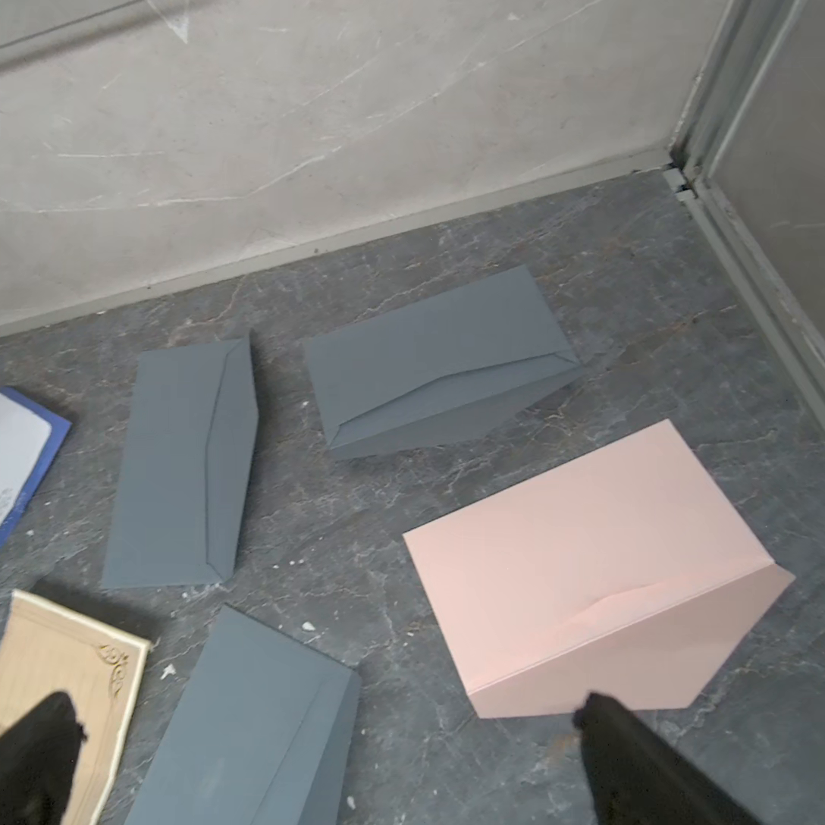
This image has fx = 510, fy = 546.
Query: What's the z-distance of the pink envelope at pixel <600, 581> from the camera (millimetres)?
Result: 356 millimetres
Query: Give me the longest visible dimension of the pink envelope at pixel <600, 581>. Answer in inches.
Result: 8.7 inches
